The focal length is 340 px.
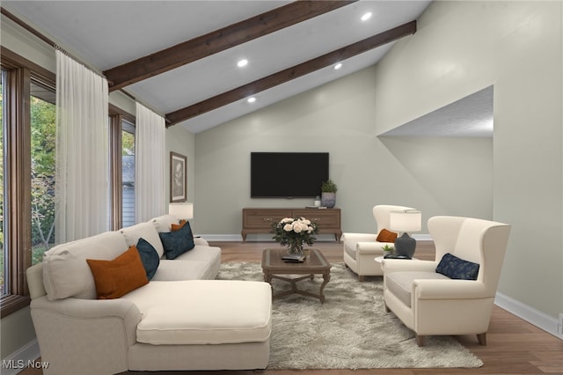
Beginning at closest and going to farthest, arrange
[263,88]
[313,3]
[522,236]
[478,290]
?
[478,290] < [522,236] < [313,3] < [263,88]

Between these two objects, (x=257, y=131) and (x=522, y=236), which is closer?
(x=522, y=236)

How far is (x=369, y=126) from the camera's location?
8.07m

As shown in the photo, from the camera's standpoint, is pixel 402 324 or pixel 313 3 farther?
pixel 313 3

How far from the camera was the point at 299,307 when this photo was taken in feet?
11.8

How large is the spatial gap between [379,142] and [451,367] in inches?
243

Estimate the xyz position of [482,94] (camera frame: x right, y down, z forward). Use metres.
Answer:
(2.46, -1.14, 4.17)

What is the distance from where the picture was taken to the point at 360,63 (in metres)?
7.48

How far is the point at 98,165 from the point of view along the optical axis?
3.36m

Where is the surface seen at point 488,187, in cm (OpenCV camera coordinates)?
(484, -1, 796)

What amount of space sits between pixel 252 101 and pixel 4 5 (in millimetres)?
5046

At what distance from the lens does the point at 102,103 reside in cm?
350

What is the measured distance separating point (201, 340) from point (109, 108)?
3.09m

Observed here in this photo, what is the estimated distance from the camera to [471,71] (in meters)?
4.19

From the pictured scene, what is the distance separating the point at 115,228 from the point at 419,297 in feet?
11.7

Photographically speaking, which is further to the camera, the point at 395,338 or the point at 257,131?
the point at 257,131

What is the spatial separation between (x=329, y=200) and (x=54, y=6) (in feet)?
19.9

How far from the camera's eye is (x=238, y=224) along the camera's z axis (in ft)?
26.6

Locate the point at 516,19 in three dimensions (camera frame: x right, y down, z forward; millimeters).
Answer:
(2365, -1684, 3424)

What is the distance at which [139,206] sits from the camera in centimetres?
462

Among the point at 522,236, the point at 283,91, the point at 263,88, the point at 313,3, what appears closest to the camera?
the point at 522,236

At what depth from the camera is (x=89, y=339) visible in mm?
2182

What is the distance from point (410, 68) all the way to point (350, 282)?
12.8ft
